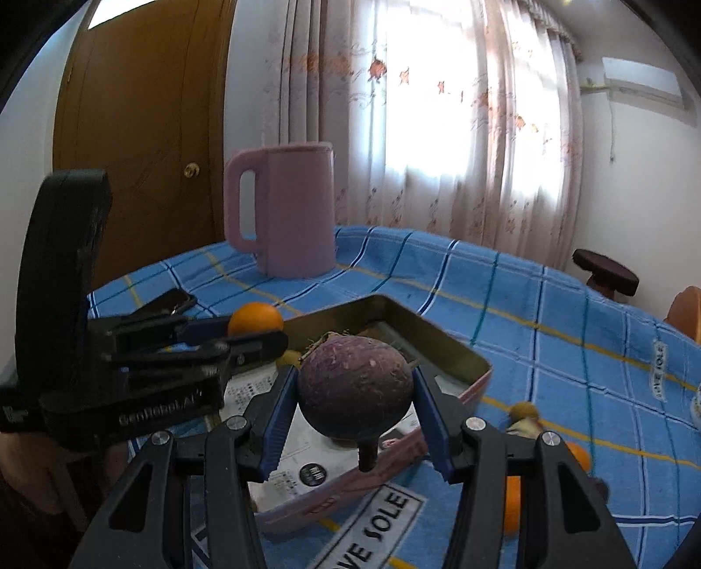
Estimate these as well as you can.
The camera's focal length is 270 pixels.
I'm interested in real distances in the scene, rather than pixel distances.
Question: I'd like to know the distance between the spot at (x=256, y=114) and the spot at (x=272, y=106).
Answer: 6.5 cm

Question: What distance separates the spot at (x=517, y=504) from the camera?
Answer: 10.4 cm

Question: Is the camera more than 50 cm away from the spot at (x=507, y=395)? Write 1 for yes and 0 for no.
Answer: 0

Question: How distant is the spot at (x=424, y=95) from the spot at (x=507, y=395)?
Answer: 123.2 cm

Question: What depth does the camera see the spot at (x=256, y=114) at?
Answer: 73.6 cm

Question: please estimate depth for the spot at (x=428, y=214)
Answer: 119.3 cm

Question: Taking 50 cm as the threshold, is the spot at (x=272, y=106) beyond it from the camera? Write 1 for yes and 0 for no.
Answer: 1

